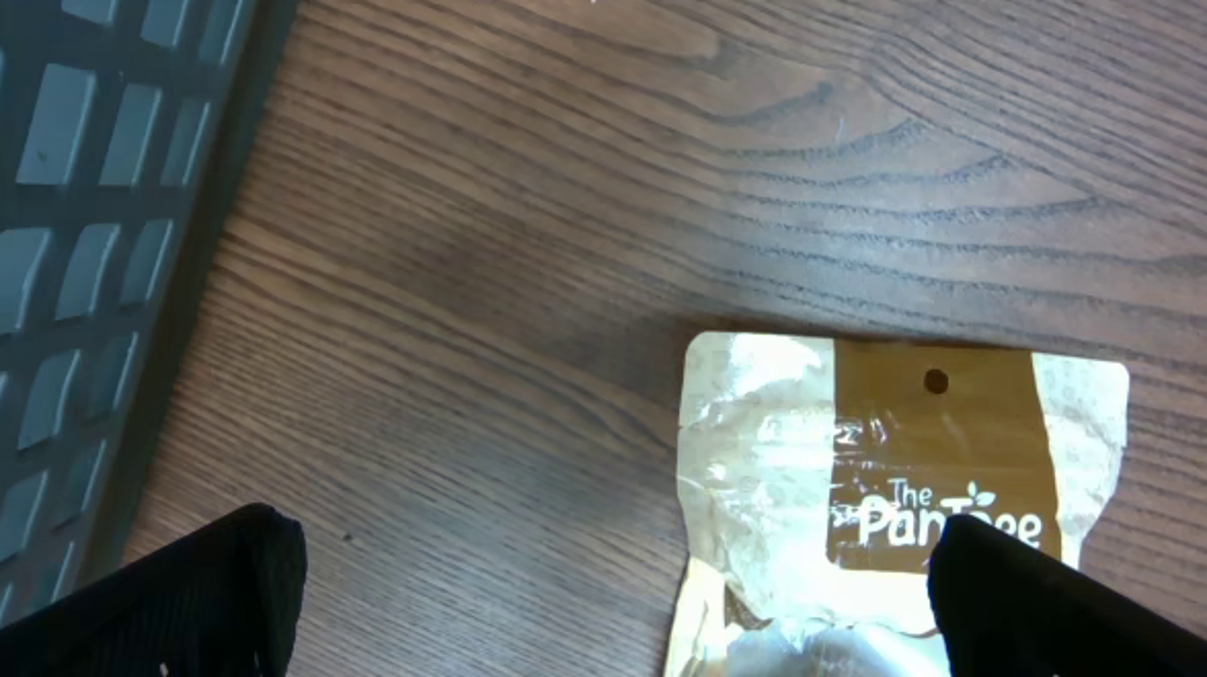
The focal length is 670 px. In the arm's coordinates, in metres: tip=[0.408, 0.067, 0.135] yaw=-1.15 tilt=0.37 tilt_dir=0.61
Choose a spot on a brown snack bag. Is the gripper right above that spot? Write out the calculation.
Brown snack bag: at (854, 440)
Going straight down, the gripper lands at: (634, 367)
Gap right in the picture: about 0.064 m
Gap up in the picture: about -0.011 m
Picture right, in the arm's axes = (cos(yaw), sin(yaw)) = (cos(-1.15), sin(-1.15)) = (0.408, -0.913)
Picture up, in the arm's axes = (-sin(yaw), cos(yaw)) = (0.913, 0.408)
Move = gap right * picture right + gap up * picture up = 0.064 * (0.408, -0.913) + (-0.011) * (0.913, 0.408) = (0.016, -0.063) m
Goal = tip + move = (0.408, 0.067) + (0.016, -0.063) = (0.424, 0.004) m
Length of the move = sqrt(0.016^2 + (-0.063)^2) = 0.065 m
Lined up (within 0.02 m)? 0.065 >= 0.02, so no
